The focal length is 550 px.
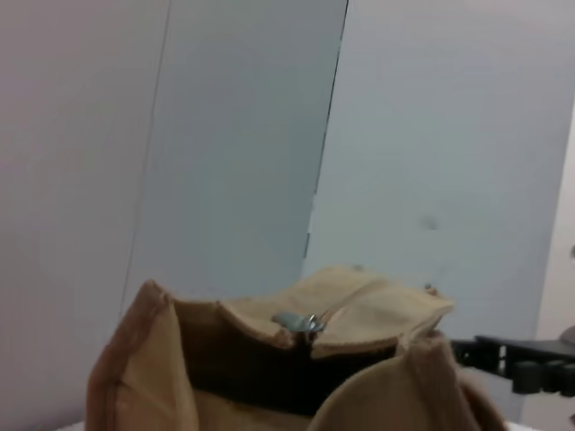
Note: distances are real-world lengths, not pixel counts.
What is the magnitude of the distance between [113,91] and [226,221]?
250 mm

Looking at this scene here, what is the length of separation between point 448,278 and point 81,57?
665 millimetres

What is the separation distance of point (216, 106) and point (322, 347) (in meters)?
0.494

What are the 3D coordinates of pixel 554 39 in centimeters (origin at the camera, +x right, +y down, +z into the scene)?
(45.0, -29.4, 91.0)

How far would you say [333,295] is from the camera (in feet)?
0.979

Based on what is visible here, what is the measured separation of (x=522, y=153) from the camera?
0.910m

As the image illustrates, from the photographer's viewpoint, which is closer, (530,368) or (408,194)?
(530,368)

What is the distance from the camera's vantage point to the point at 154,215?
0.620 m

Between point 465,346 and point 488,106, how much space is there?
605 mm

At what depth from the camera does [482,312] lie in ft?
2.994

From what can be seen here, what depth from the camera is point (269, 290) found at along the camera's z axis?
856 mm

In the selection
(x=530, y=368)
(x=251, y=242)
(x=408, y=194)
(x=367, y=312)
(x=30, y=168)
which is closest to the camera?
(x=367, y=312)

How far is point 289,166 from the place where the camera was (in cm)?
84.7

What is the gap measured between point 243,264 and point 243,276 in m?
0.018

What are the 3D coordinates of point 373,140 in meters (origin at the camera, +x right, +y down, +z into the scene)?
(0.154, -0.131, 0.923)

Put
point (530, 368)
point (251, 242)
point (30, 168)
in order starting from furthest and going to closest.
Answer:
point (251, 242) → point (30, 168) → point (530, 368)

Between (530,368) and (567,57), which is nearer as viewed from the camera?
(530,368)

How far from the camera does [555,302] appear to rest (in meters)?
1.197

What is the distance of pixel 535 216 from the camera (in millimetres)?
909

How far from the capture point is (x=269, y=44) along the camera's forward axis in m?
0.755

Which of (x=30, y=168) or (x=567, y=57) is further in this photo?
(x=567, y=57)

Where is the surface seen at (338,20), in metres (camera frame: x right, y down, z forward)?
(0.093, -0.326, 0.906)

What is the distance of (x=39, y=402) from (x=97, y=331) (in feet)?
0.276
